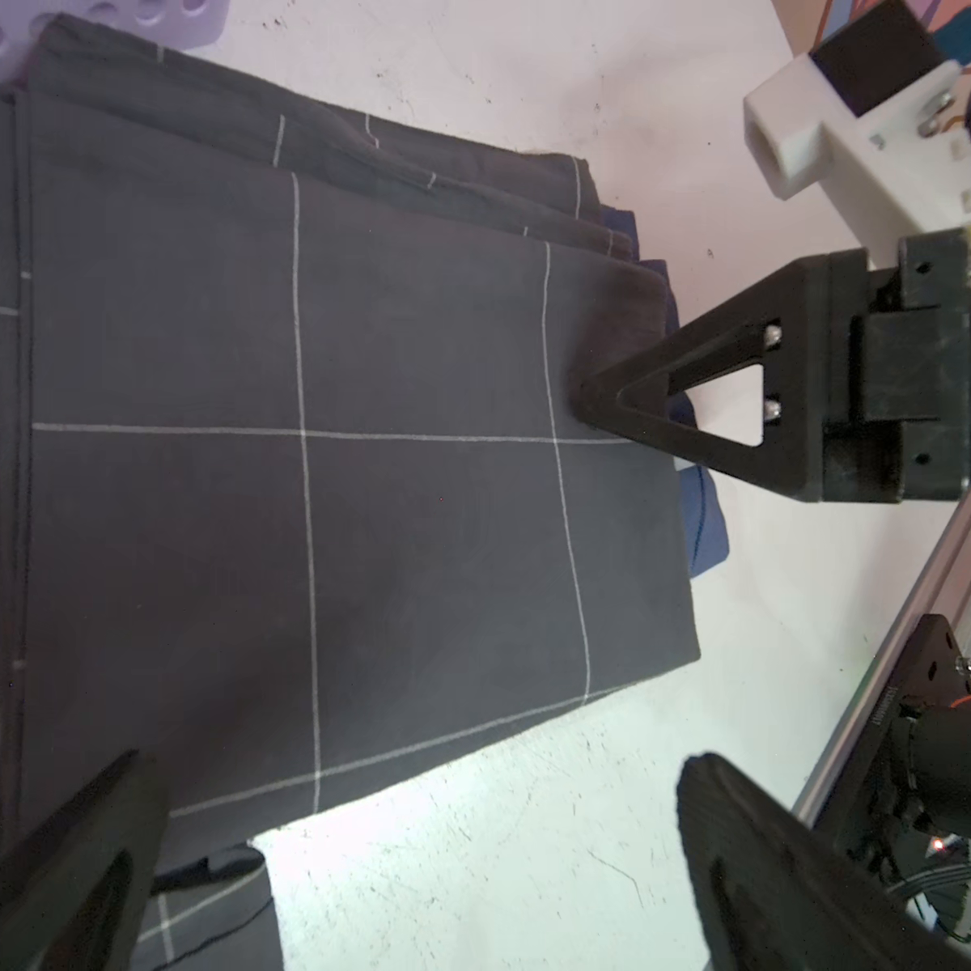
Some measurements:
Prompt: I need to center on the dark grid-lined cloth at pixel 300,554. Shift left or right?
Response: left

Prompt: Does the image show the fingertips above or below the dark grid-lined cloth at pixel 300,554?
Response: below

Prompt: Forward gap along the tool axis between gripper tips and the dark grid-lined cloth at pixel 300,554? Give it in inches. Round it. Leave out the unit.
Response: 3

